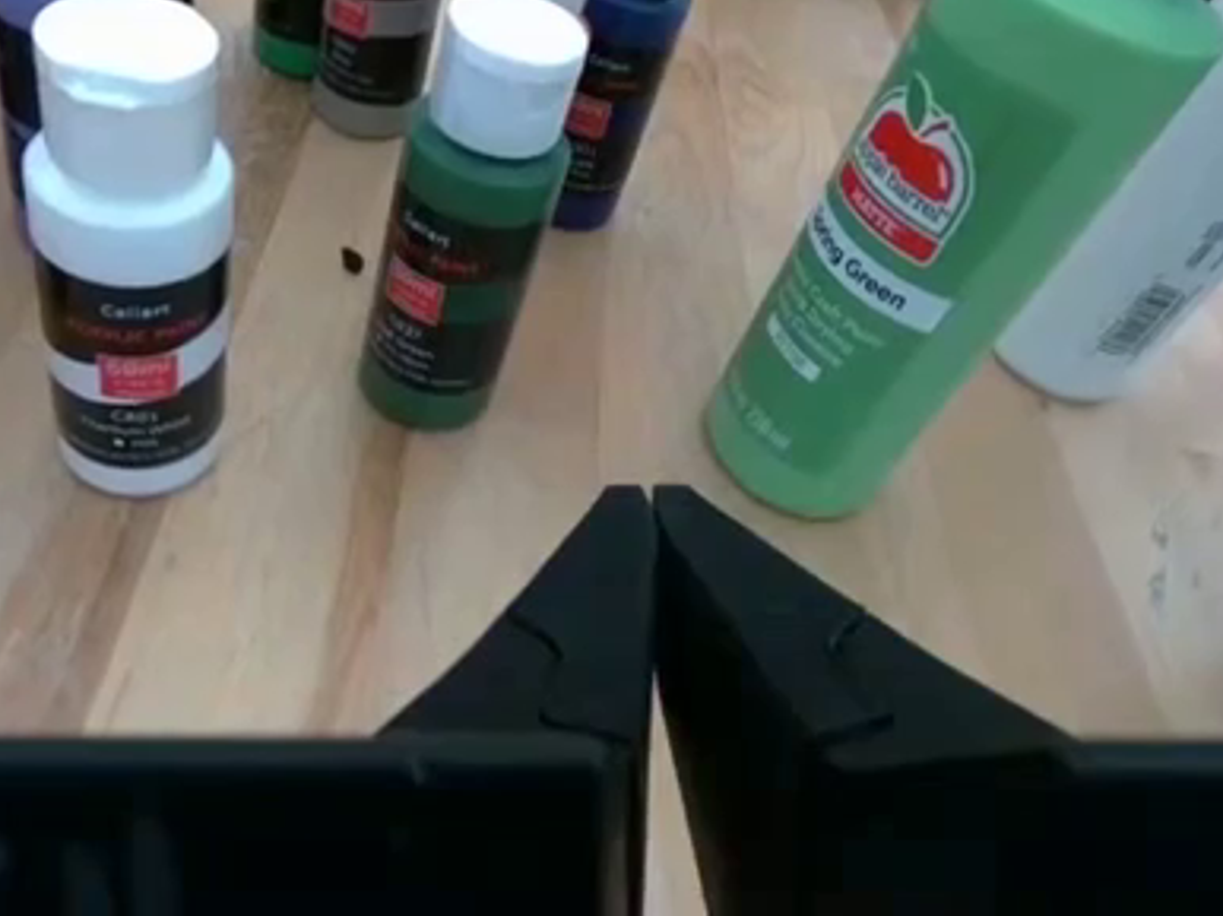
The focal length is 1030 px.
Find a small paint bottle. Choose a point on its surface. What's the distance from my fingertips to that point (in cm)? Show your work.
Where the fingertips would meet: pixel (642, 523), depth ~ 10.9 cm
Small paint bottle: pixel (486, 150), depth ~ 19.4 cm
Forward = object depth - fingertip depth = 19.4 - 10.9 = 8.5 cm
Right of the fingertips ~ -2.1 cm
Down from the fingertips ~ -5.6 cm
Distance = sqrt(forward**2 + right**2 + down**2) = sqrt(8.5**2 + (-2.1)**2 + (-5.6)**2) = 10.4 cm
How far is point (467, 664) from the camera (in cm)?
6.7
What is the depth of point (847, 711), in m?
0.060
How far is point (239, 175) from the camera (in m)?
0.292
